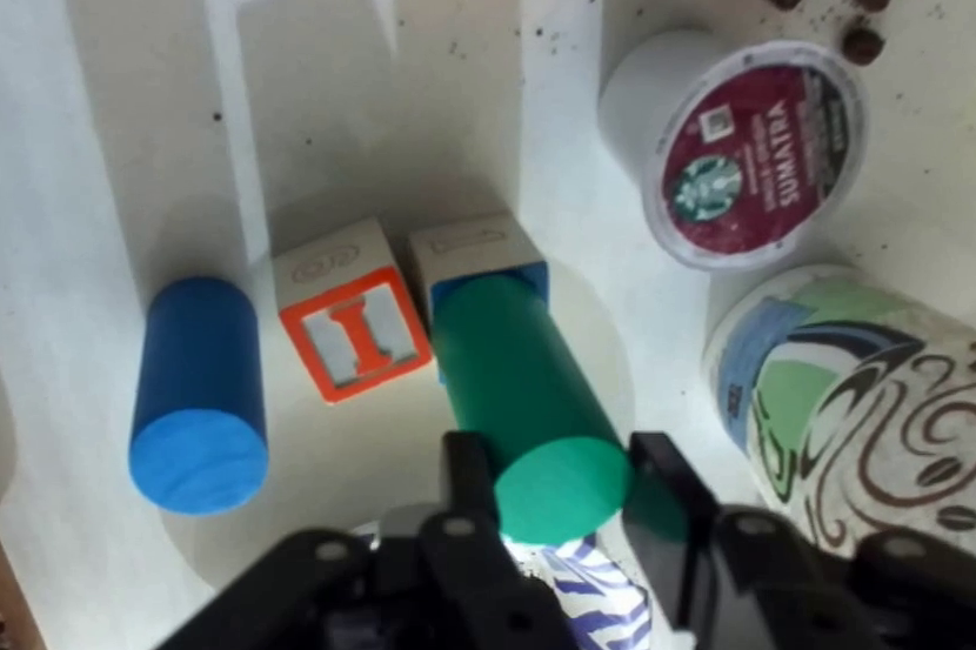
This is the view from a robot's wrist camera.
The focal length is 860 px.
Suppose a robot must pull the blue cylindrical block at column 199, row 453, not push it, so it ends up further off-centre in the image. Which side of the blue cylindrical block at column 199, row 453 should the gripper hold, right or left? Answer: left
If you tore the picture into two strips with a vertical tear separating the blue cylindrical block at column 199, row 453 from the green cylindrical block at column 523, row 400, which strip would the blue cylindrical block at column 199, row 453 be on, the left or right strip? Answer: left
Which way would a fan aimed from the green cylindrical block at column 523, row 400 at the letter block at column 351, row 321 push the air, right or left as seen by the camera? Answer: left
